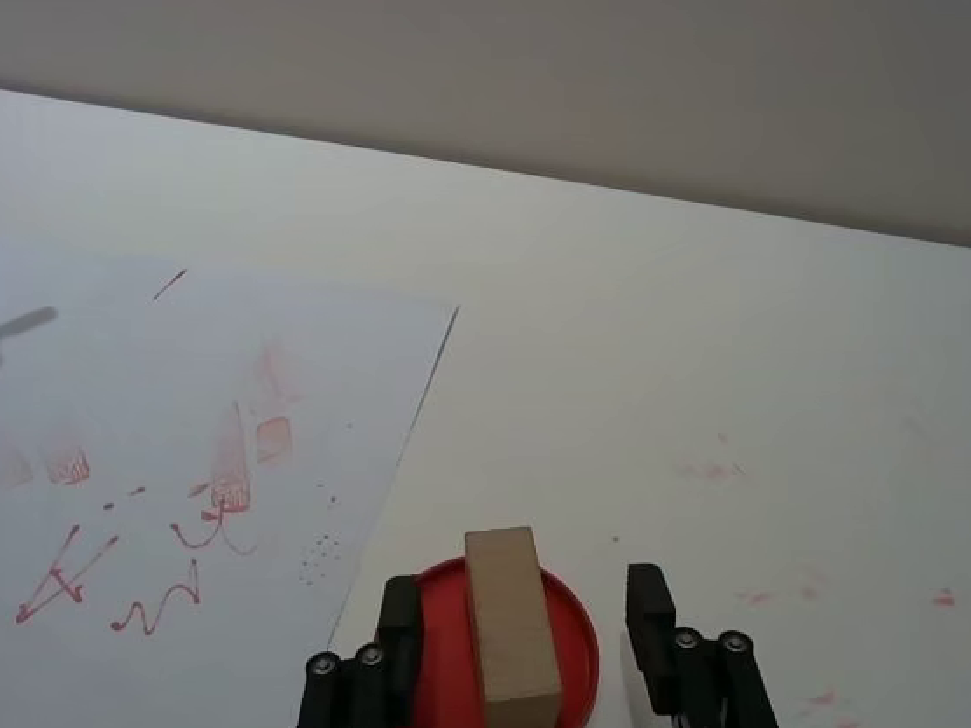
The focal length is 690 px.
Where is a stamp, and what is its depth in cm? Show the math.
Location: (512, 629)
Edges: (476, 637), (550, 627)
Span in the image = √((550 − 476)² + (637 − 627)²) = 75 px
True span ≈ 1.7 cm
Depth = focal length × true span / span in the image = 690 × 1.7 / 75 = 15.6 cm
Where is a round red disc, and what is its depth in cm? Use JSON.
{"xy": [575, 657], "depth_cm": 18.9}
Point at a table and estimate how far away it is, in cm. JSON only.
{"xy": [786, 402], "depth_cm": 27.7}
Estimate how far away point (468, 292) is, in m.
0.305
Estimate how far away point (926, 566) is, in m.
0.236
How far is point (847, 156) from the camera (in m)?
0.346
